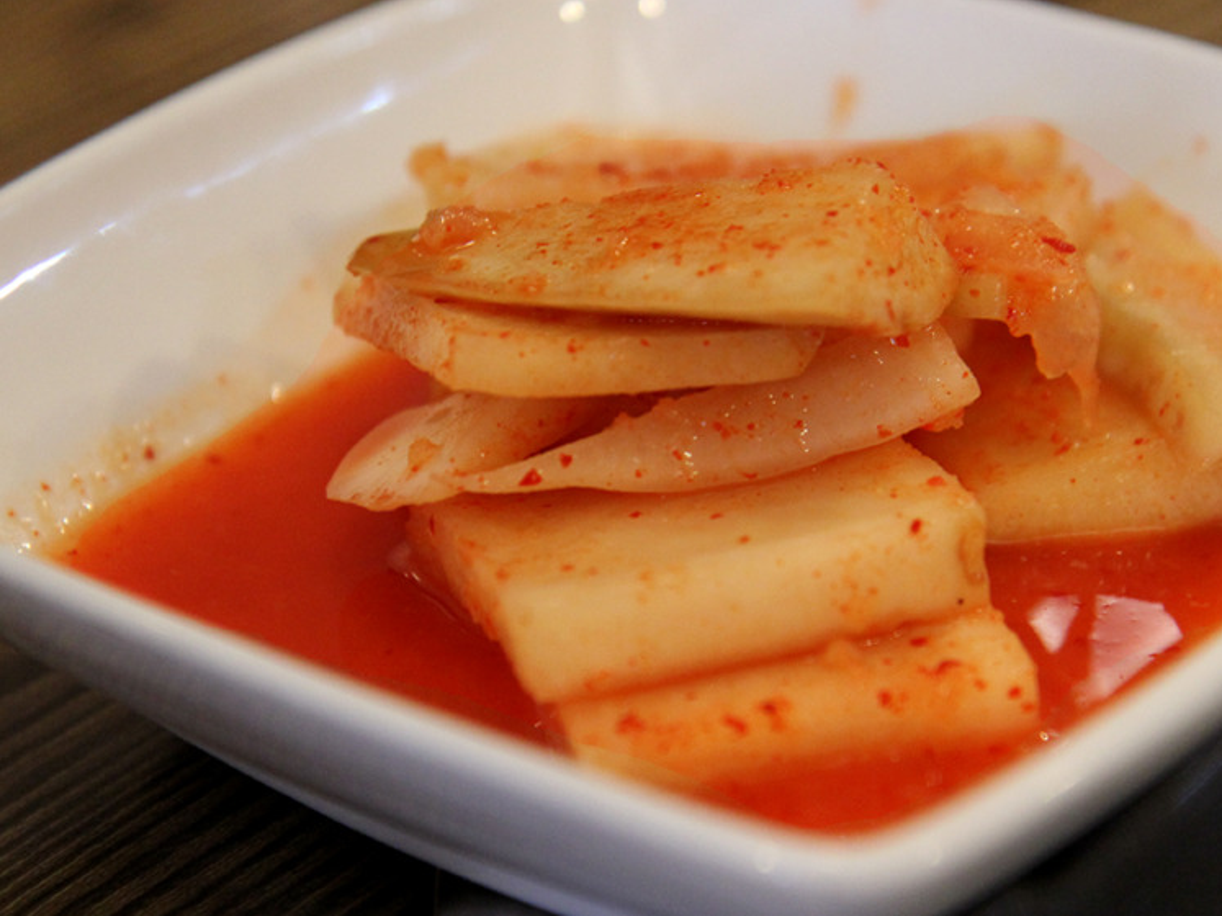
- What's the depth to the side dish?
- About 15.0 cm.
